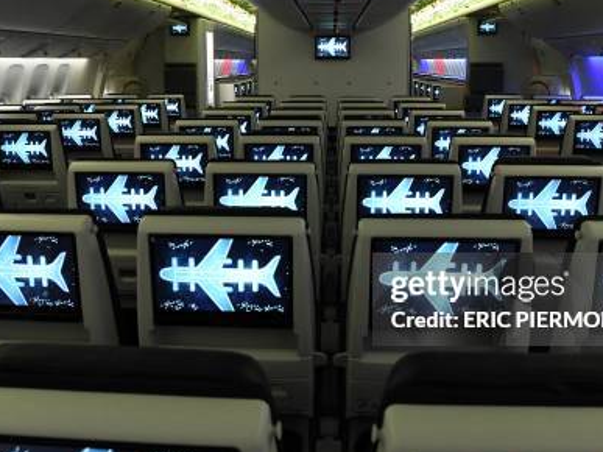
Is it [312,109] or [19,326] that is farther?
[312,109]

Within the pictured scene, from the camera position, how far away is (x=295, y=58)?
21.2 metres

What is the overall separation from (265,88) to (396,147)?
1490 cm

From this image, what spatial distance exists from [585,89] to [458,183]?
2198 cm

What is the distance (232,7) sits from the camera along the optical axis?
30.1 metres

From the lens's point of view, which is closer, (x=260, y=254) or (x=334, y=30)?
(x=260, y=254)

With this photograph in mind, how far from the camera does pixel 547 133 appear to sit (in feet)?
39.2

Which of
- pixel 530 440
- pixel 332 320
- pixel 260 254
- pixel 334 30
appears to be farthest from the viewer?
pixel 334 30

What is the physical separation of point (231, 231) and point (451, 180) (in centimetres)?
223

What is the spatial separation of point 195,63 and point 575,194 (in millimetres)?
23013

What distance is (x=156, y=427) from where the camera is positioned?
1.31 metres

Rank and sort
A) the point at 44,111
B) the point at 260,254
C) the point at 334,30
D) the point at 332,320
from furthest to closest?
1. the point at 334,30
2. the point at 44,111
3. the point at 332,320
4. the point at 260,254

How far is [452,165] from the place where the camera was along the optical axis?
495cm

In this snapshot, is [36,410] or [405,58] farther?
[405,58]

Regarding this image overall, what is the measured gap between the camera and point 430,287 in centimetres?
333

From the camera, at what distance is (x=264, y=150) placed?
7.32 meters

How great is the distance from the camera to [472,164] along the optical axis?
23.5ft

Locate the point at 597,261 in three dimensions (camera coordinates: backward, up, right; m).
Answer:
(-3.26, -0.15, 1.26)

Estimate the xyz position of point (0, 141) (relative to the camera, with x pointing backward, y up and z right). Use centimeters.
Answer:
(-816, 93, -328)

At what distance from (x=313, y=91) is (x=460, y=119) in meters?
11.8

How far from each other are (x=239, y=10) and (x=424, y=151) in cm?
2683

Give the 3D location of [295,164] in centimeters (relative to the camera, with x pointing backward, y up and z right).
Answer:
(-513, 42, -4)

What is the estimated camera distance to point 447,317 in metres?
3.41
